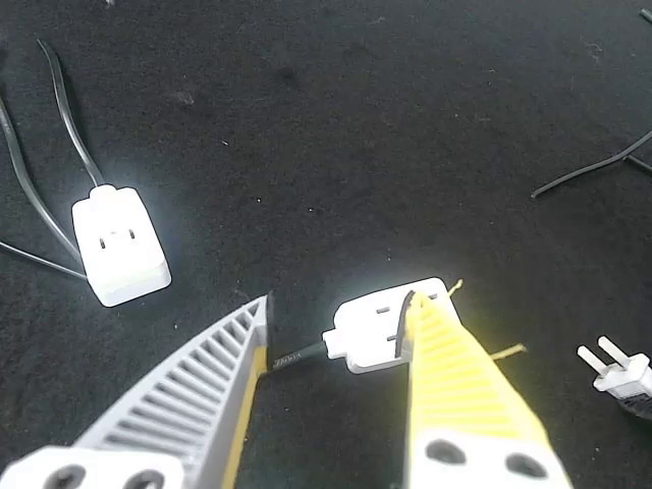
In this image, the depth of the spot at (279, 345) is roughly 20 cm.
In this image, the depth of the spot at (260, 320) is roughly 11 cm.
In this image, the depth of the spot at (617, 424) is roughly 20 cm.
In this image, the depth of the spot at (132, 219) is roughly 20 cm.
